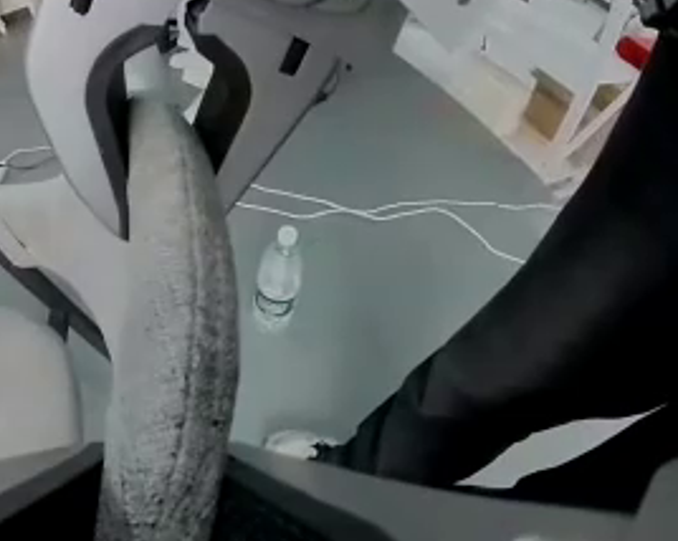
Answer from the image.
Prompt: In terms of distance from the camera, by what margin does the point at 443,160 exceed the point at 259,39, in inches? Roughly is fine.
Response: Around 54 inches

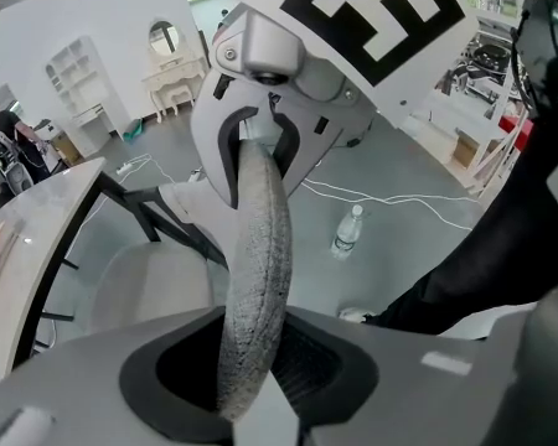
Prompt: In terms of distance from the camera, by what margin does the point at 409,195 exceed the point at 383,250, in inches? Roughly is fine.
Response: Around 7 inches

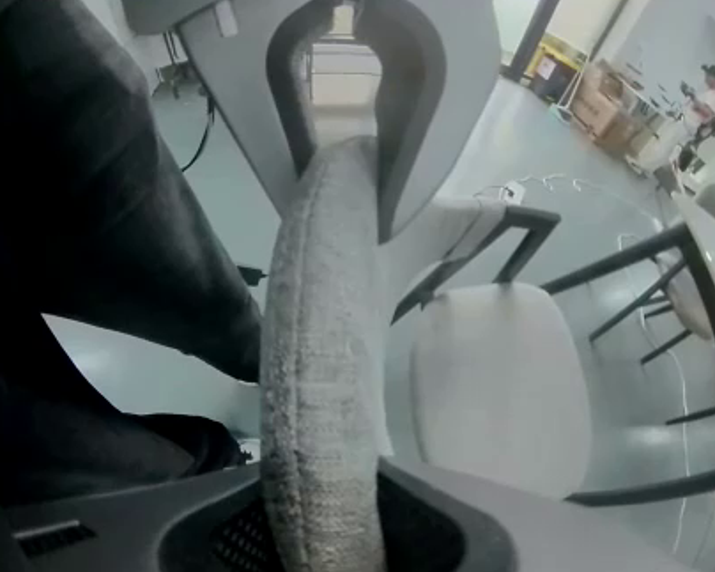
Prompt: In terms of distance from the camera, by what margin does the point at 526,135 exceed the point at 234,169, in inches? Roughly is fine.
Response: Around 22 inches

